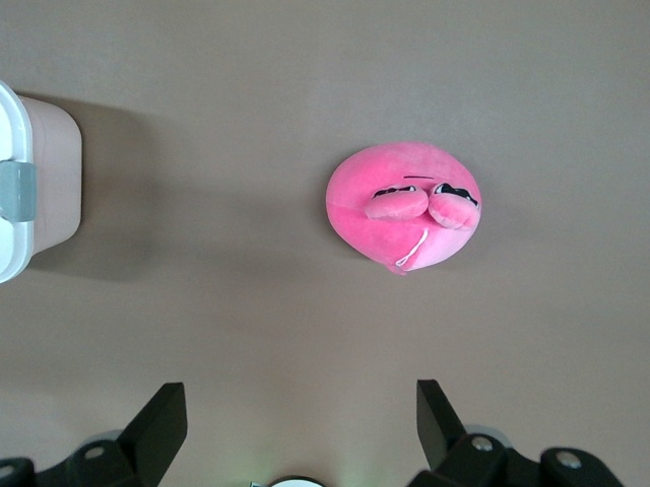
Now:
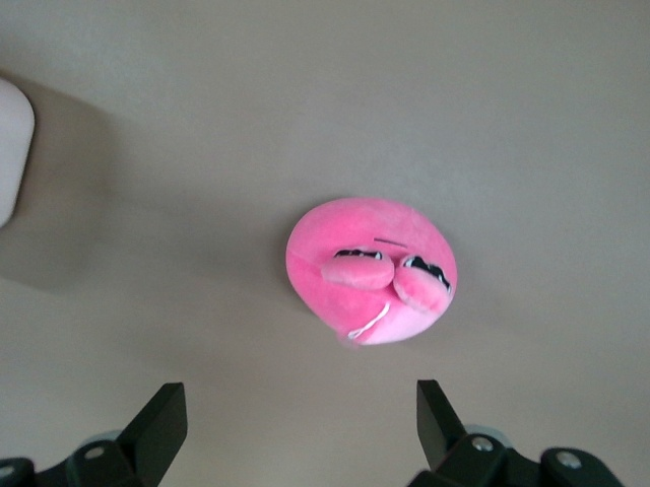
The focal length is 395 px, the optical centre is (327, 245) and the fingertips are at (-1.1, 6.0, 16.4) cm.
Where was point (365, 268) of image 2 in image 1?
[403, 200]
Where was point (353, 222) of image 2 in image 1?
[383, 166]
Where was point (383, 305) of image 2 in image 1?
[422, 232]
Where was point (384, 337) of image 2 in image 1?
[427, 260]
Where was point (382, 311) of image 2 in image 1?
[422, 237]
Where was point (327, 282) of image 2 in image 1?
[372, 220]
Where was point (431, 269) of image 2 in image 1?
[458, 192]
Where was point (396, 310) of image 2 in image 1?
[434, 234]
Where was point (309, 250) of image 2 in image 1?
[348, 198]
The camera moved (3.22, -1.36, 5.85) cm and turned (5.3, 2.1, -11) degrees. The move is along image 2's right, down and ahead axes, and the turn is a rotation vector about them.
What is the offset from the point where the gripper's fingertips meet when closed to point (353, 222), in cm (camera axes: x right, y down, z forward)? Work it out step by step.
In image 1: (383, 166)
Lens distortion: small
With the camera's turn undone = (383, 166) rotated by (-5.3, -2.1, 11) degrees = (378, 214)
Disparity in x = 378 - 353 = 25 px
Pixels from centre = 378 - 327 = 51 px
Depth = (focal length * move right - pixels from centre * move ahead) / disparity = (395 * 3.22 - 51 * 5.85) / 25 = (1271.9 - 298.35) / 25 = 973.55 / 25 = 38.9 cm
Right of the camera = (x - centre x) * depth / focal length = (353 - 327) * 38.9 / 395 = 2.6 cm
Down from the camera = (y - centre y) * depth / focal length = (222 - 245) * 38.9 / 395 = -2.3 cm
From the fingertips = (right, down, depth) - fingertips = (2.6, -2.3, 38.9) - (-1.1, 6.0, 16.4) = (3.7, -8.3, 22.5) cm
Would the fingertips close on that exact spot? no
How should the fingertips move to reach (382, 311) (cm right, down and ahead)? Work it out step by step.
In image 1: (422, 237)
Lens distortion: small
With the camera's turn undone = (422, 237) rotated by (-5.3, -2.1, 11) degrees = (404, 290)
Disparity in x = 404 - 382 = 22 px
Pixels from centre = 404 - 327 = 77 px
Depth = (focal length * move right - pixels from centre * move ahead) / disparity = (395 * 3.22 - 77 * 5.85) / 22 = (1271.9 - 450.45) / 22 = 821.45 / 22 = 37.3 cm
Right of the camera = (x - centre x) * depth / focal length = (382 - 327) * 37.3 / 395 = 5.2 cm
Down from the camera = (y - centre y) * depth / focal length = (311 - 245) * 37.3 / 395 = 6.2 cm
From the fingertips = (right, down, depth) - fingertips = (5.2, 6.2, 37.3) - (-1.1, 6.0, 16.4) = (6.3, 0.2, 20.9) cm
Would the fingertips close on that exact spot? no
